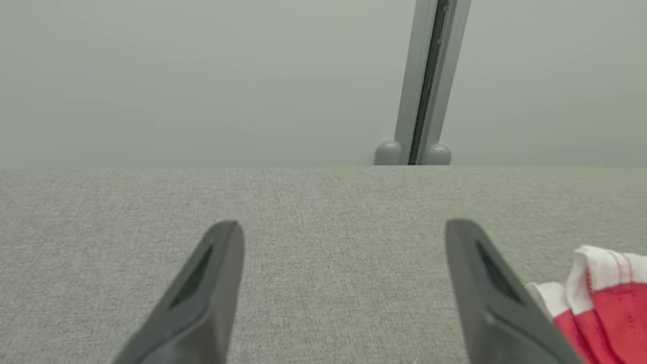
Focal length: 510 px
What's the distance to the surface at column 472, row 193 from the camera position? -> 0.379 m
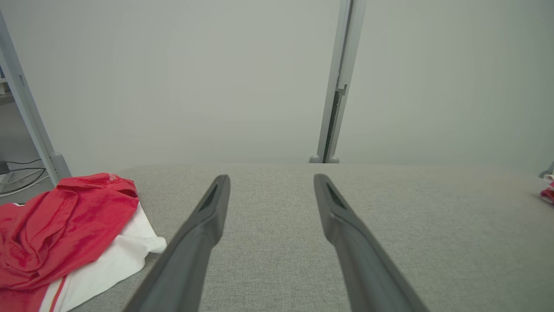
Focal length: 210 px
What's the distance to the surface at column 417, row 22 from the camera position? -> 0.621 m
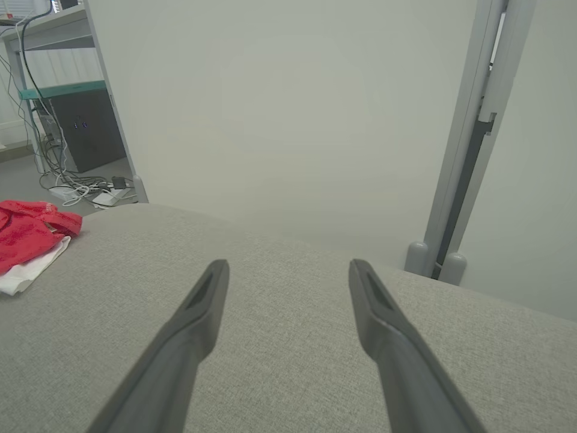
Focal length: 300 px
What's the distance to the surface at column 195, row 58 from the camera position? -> 0.748 m
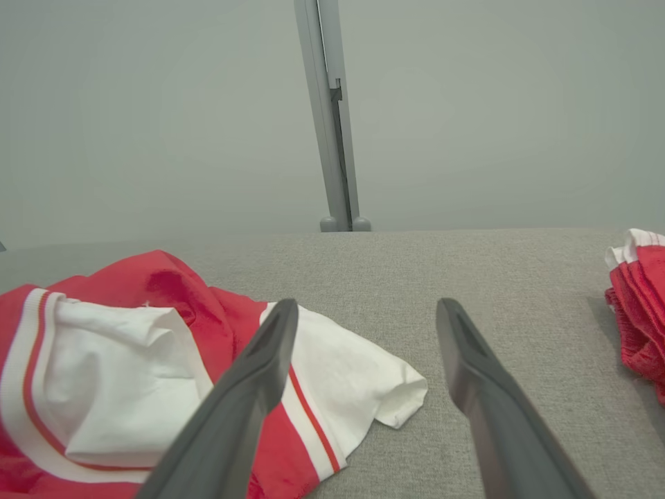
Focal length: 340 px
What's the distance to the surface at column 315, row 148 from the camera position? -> 0.700 m
